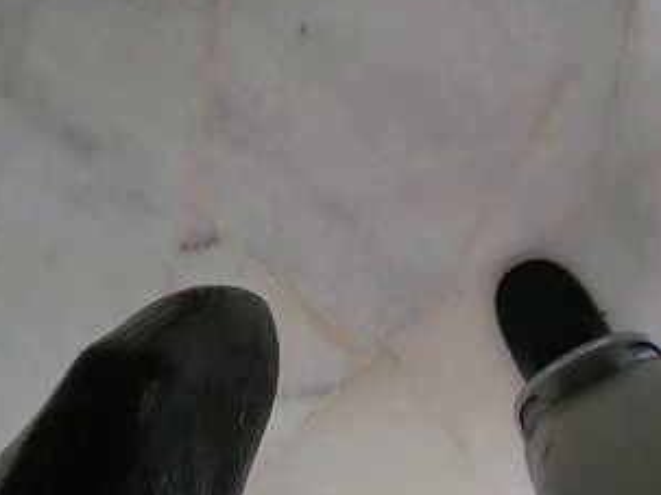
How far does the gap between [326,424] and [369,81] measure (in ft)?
0.853

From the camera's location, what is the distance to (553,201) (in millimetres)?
637

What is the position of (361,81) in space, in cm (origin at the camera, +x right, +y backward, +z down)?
(2.4, -67.0, -12.4)

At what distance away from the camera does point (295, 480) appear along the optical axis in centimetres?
68.3

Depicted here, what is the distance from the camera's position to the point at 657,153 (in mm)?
619

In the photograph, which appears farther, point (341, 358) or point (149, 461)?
point (341, 358)

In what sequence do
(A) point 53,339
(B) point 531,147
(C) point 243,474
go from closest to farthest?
(C) point 243,474 → (B) point 531,147 → (A) point 53,339

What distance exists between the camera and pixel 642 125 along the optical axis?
62.2 centimetres

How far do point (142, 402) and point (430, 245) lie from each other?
595 mm

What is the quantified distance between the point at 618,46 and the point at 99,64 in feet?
1.299

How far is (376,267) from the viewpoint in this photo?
2.189 ft

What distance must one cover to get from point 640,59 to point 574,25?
54 mm

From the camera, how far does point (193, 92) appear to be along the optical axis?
2.294 feet

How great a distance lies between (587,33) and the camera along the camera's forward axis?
63.1 cm

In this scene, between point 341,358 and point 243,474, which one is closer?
point 243,474

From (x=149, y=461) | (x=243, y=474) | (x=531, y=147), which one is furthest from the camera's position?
(x=531, y=147)

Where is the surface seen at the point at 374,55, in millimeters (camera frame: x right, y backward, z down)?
(34, -667, -144)

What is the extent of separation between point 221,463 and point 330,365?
1.947 ft

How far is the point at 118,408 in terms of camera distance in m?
0.069

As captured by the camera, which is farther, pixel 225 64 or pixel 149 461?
pixel 225 64

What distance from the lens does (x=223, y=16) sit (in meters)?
0.693

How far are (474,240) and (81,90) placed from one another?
0.327m

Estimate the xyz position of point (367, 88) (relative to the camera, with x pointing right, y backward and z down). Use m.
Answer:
(0.029, -0.669, -0.119)
